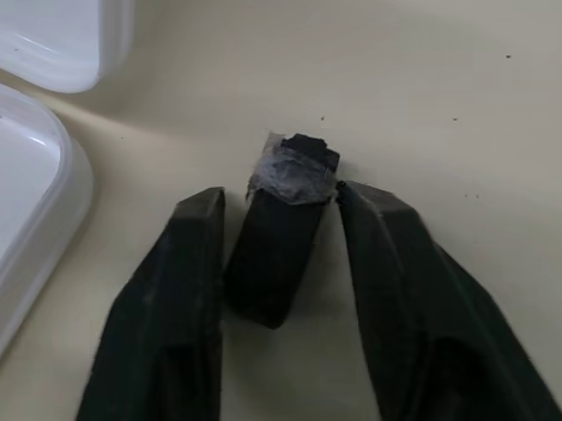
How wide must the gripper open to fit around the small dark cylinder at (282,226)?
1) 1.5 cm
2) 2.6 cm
1)
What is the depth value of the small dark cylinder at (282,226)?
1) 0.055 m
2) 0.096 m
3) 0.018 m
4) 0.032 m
2)
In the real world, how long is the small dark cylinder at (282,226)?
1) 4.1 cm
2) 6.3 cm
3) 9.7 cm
1)
